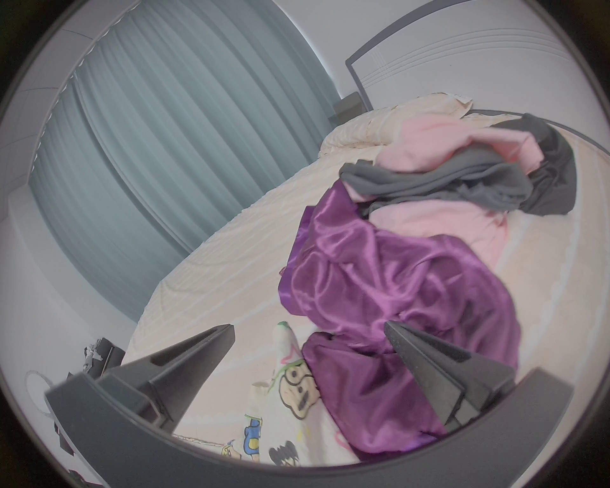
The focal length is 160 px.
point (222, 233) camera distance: 0.813 metres
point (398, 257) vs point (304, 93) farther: point (304, 93)
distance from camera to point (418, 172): 0.119 metres
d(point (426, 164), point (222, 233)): 0.881 metres
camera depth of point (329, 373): 0.102 metres
